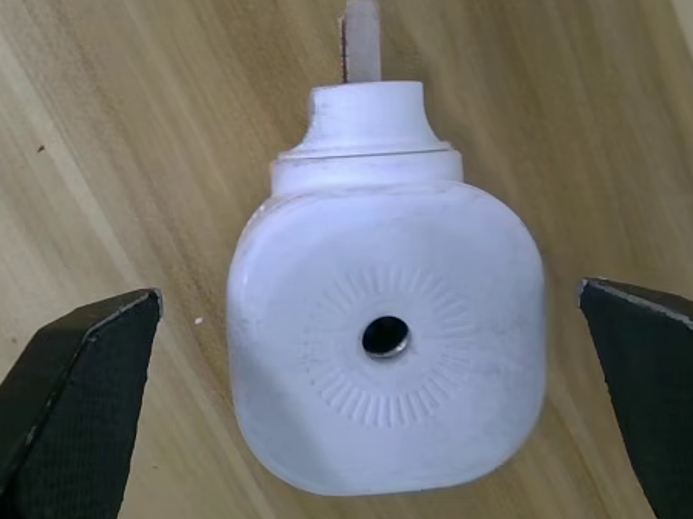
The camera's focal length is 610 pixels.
Of the mosquito repellent heater located at (x=382, y=334) and point (x=588, y=20), the shallower in depth is the mosquito repellent heater located at (x=382, y=334).
Point (x=571, y=34) lies at roughly 12.1 centimeters from the camera.
Measured from the camera, point (x=570, y=505) is 14.4 centimeters away.
The photo places point (x=463, y=399) at a depth of 9.4 centimeters.
The straight-line distance between point (x=212, y=116) and the mosquito repellent heater located at (x=382, y=334) is 5.8 centimeters.
Along the camera's viewing axis, point (x=526, y=130) is 12.3 centimeters out.
The depth of point (x=232, y=464) is 13.6 centimeters.
